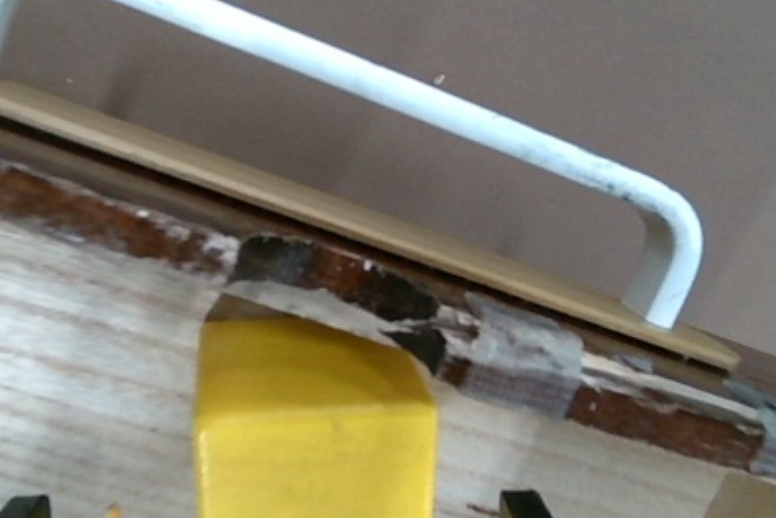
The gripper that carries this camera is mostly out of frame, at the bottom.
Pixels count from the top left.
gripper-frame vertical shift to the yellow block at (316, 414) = Up by 2.9 centimetres.
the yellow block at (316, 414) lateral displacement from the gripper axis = Right by 0.8 centimetres.
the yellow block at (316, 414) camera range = 13.8 centimetres.
